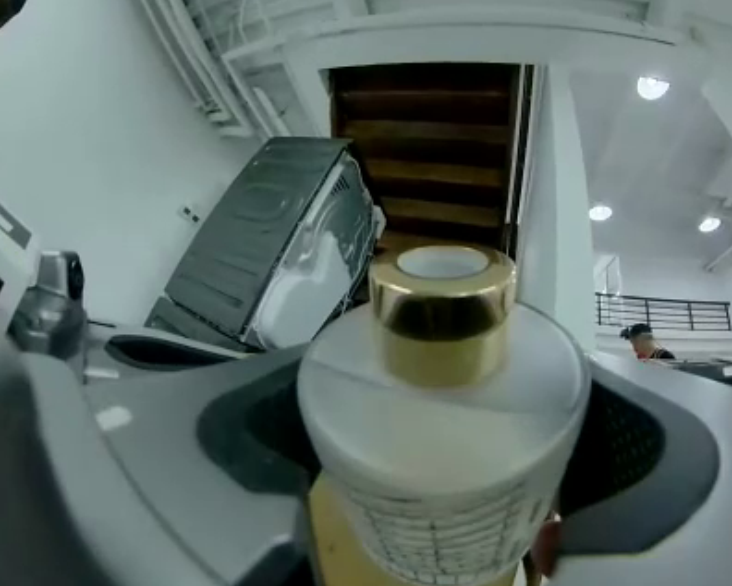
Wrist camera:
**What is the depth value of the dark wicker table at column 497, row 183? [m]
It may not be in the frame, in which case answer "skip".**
skip

**What's the distance to point column 699, row 267 from the camera position? [m]**
3.37 m.

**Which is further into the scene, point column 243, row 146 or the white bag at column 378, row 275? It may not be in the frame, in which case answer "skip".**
skip

**At which pixel can you see the bottle, and how far away, in m? It may not be in the frame, in which case answer "skip".**
column 435, row 433, 0.07 m

